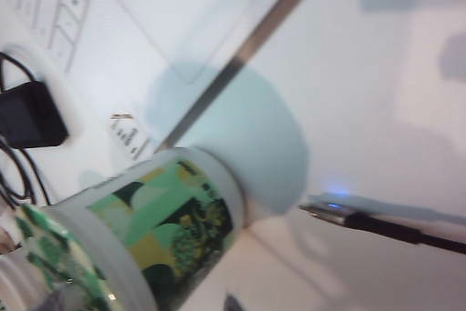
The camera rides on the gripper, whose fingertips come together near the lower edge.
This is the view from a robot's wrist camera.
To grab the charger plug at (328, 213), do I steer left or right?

It's right for the charger plug at (328, 213).

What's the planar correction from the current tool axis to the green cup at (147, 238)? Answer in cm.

The gripper should go 0.6 cm left and 4.6 cm down.

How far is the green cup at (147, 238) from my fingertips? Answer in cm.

roughly 7.9 cm

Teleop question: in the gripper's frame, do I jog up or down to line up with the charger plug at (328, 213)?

The gripper should go down.

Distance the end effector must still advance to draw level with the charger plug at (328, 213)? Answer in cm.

7.5 cm from the fingertips.

